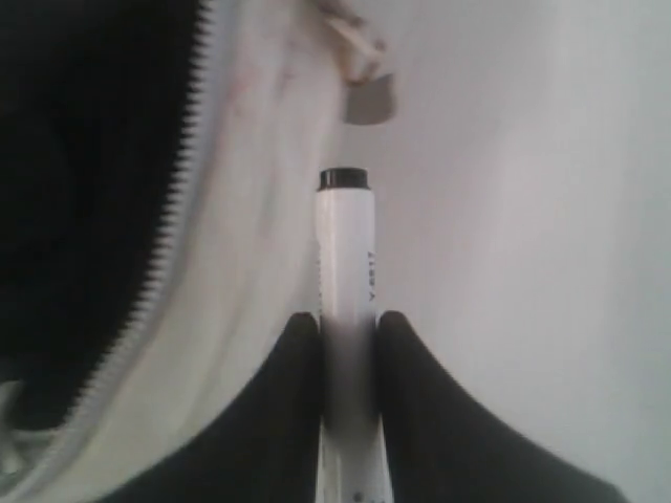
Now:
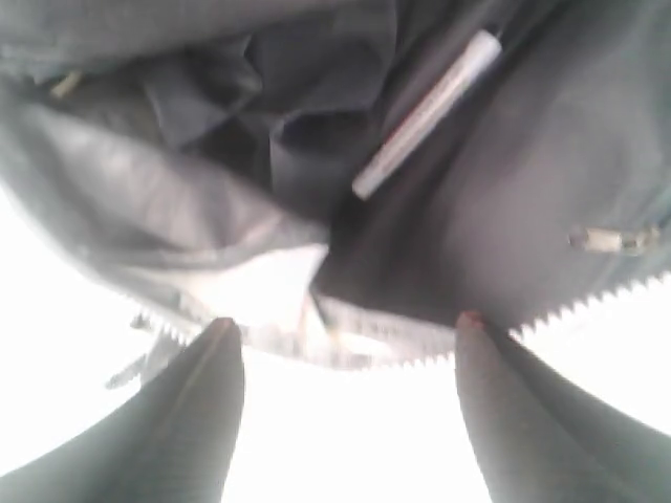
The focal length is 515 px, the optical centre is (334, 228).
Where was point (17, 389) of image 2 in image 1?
out of view
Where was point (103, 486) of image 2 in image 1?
on the gripper
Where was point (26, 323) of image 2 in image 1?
out of view
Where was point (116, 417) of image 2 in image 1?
on the gripper
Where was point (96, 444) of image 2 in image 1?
on the gripper
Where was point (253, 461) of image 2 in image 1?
out of view
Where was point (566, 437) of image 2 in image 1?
on the gripper
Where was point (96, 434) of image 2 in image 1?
on the gripper
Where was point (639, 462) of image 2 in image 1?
on the gripper
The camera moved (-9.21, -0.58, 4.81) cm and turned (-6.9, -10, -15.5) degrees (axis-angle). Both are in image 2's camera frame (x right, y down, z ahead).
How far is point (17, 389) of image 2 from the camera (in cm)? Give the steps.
Match in image 1: out of view, so can't triangulate
Depth by eye ≈ 37.4 cm
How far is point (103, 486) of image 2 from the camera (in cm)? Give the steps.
Match in image 1: it moves with the camera, so can't triangulate
Depth by eye ≈ 6.0 cm
